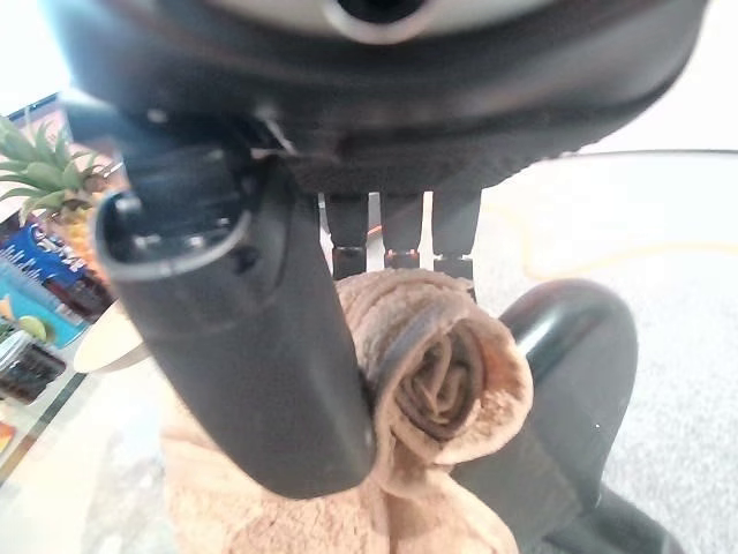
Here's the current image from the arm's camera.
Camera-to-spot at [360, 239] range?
5.2 in.
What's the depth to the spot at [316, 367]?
2.6 in.
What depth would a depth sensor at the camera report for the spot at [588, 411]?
5.4 in.
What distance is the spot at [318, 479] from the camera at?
2.9 in.
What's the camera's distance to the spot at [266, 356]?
2.4 in.
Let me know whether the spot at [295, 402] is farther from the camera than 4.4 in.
No.
